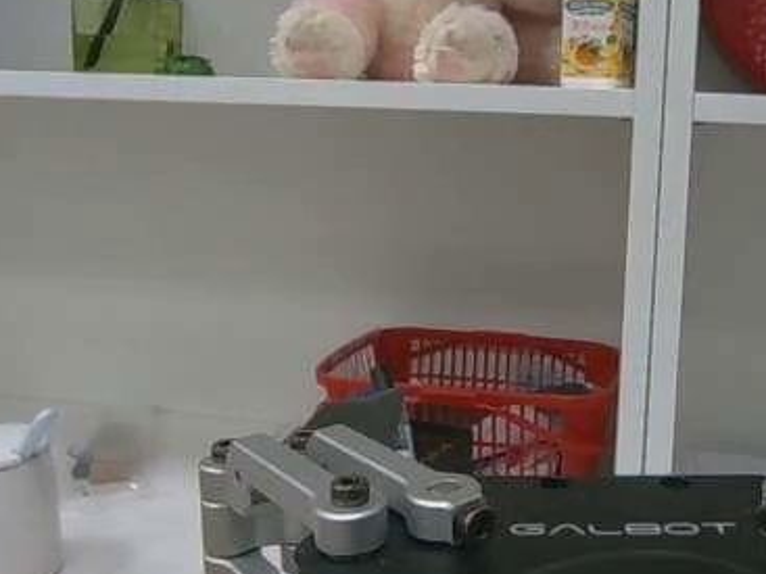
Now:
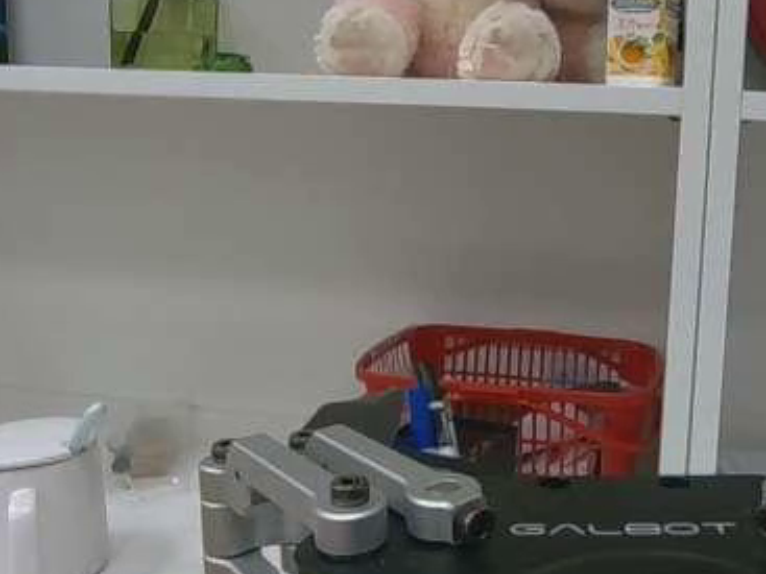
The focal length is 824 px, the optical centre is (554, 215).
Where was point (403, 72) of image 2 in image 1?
[360, 74]
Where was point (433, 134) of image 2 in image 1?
[398, 137]
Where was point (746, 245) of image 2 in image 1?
[710, 246]
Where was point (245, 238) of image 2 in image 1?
[210, 242]
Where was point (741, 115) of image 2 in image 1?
[694, 117]
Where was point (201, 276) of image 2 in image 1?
[167, 280]
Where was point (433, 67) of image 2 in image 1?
[390, 70]
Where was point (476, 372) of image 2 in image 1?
[443, 375]
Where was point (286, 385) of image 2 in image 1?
[253, 389]
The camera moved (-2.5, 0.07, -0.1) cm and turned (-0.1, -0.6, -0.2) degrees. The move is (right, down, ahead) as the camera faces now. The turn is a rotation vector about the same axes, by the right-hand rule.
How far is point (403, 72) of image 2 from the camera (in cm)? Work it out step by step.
Match in image 1: (360, 74)
Lens distortion: small
With the camera's turn undone = (360, 74) rotated by (0.1, 0.6, 0.2) degrees = (370, 72)
Parallax in x = 370 - 403 = -33 px
Pixels from centre = 370 - 554 = -184 px
Depth = (focal length * move right - pixels from centre * move ahead) / parallax = (824 * (-2.5) - (-184) * (-0.1)) / (-33) = (-2060 - 18.4) / (-33) = -2078.4 / (-33) = 63.0 cm
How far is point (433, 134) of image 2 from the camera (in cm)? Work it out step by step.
Match in image 1: (398, 137)
Lens distortion: small
With the camera's turn undone = (398, 137) rotated by (0.1, 0.6, 0.2) degrees = (407, 135)
Parallax in x = 407 - 433 = -26 px
Pixels from centre = 407 - 554 = -147 px
Depth = (focal length * move right - pixels from centre * move ahead) / parallax = (824 * (-2.5) - (-147) * (-0.1)) / (-26) = (-2060 - 14.7) / (-26) = -2074.7 / (-26) = 79.8 cm
